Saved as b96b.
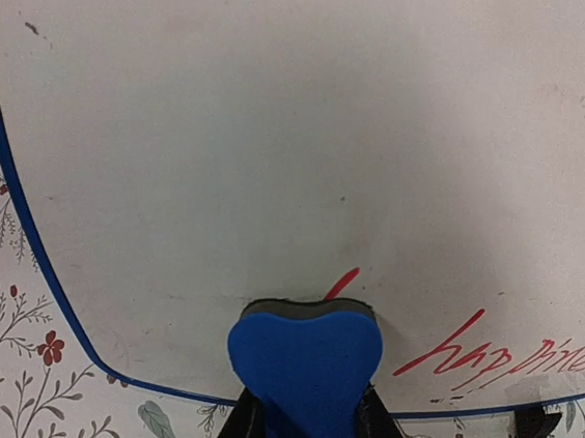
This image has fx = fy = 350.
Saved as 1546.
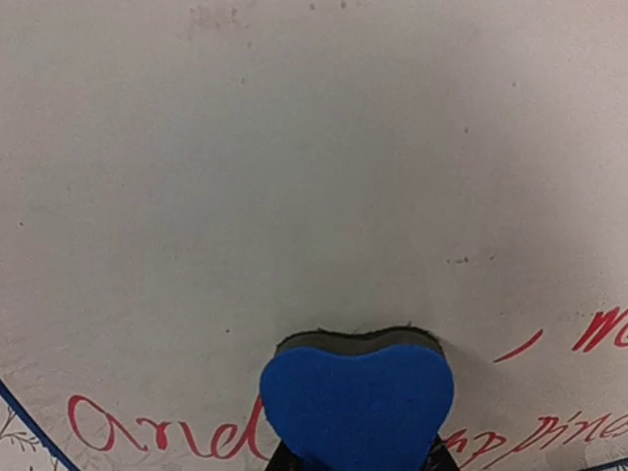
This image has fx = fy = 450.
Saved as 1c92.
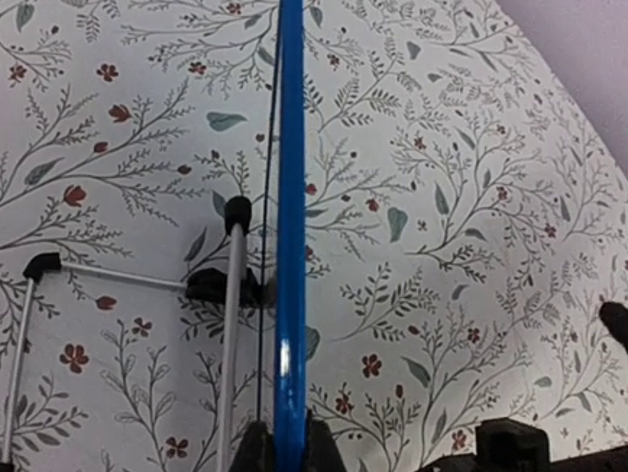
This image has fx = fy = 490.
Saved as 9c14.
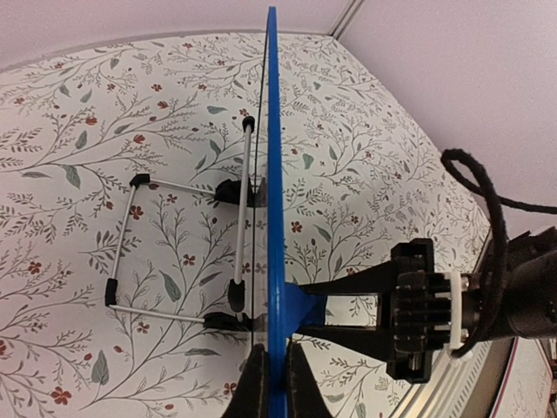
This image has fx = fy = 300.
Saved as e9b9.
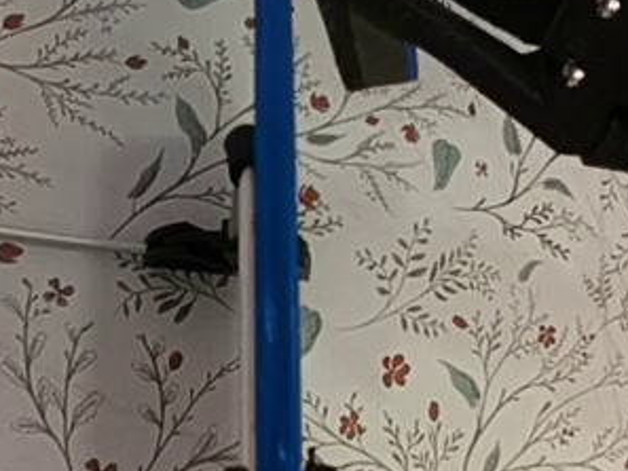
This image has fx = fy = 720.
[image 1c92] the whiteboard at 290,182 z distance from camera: 0.100 m
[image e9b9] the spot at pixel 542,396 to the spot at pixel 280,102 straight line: 0.326 m
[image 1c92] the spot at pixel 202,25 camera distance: 0.398 m
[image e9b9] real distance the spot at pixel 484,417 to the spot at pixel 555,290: 0.092 m
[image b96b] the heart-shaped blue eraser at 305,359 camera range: 0.080 m
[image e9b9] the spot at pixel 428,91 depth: 0.403 m
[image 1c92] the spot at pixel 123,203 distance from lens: 0.308 m
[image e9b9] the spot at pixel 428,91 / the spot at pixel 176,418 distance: 0.230 m
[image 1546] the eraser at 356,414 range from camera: 0.080 m
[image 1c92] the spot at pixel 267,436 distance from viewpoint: 0.088 m
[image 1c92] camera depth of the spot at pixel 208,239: 0.326 m
